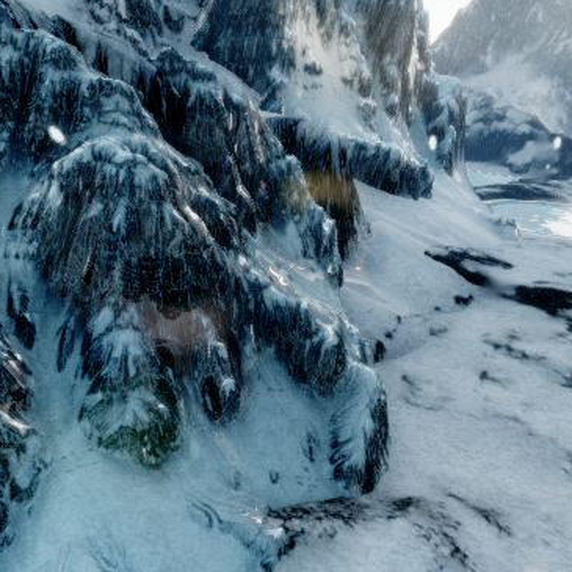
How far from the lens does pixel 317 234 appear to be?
8.58 metres

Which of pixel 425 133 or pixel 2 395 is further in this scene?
pixel 425 133

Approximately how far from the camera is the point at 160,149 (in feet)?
18.7

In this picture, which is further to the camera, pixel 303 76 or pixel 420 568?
pixel 303 76

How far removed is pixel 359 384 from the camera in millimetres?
5922

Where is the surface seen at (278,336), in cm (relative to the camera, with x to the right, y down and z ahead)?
(-11, 55, 581)

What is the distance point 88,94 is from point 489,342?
7.42 metres

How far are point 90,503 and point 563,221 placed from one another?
1079 inches

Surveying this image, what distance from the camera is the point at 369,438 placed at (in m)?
5.43

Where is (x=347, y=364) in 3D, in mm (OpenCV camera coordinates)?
(708, 904, 6100)

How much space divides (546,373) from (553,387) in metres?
0.37

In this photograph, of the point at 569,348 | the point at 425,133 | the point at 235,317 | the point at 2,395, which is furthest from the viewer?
the point at 425,133

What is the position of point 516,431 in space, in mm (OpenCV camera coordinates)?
(2922, 1827, 6749)

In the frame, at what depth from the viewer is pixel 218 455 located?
480 cm

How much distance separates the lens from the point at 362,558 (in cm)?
442

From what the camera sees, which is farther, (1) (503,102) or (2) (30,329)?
(1) (503,102)

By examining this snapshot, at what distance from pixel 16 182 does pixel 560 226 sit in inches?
988

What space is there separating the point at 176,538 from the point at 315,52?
17.3 metres

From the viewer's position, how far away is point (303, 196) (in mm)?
8686

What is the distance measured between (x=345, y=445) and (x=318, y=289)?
288 cm

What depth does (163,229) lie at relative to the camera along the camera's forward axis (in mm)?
4849

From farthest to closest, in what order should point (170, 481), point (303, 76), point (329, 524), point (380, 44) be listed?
point (380, 44) > point (303, 76) > point (329, 524) > point (170, 481)

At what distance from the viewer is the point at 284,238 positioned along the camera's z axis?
8152mm
